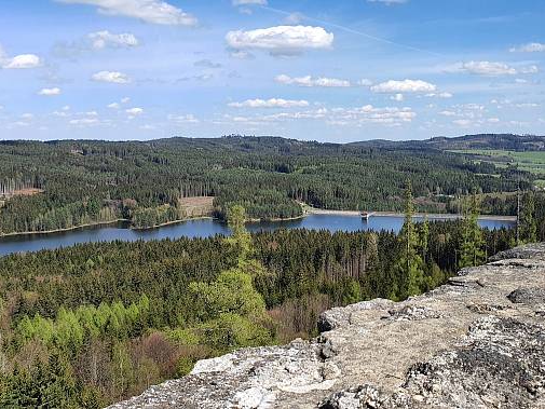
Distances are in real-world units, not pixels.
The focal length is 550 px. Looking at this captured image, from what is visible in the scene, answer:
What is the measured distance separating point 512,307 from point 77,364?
6843 cm

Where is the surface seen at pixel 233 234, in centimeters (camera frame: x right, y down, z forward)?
(-225, 180, 3327)

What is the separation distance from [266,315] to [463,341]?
13764 millimetres

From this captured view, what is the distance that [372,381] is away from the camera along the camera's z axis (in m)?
20.0

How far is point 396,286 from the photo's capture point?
231ft

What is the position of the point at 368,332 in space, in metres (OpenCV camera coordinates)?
(4.43, 5.91, 25.19)

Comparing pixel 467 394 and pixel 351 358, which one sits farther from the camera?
pixel 351 358

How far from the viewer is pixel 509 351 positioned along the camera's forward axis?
67.2 ft

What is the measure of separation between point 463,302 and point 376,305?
481 cm

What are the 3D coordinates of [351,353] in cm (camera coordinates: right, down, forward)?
(330, 621, 2291)

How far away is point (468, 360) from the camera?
19763 millimetres

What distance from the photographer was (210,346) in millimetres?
33494

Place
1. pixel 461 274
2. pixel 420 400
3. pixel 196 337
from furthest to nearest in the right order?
pixel 461 274, pixel 196 337, pixel 420 400

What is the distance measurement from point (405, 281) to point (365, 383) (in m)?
54.7

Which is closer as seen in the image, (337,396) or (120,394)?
(337,396)

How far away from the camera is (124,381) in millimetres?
73115

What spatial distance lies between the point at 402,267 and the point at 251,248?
5034 cm

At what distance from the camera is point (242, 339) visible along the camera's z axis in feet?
99.4

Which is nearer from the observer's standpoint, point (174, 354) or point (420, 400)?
point (420, 400)

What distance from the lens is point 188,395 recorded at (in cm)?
2022

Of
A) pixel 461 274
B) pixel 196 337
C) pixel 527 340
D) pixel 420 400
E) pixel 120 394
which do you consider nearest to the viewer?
pixel 420 400

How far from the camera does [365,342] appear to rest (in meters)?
23.9

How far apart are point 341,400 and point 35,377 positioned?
52250mm
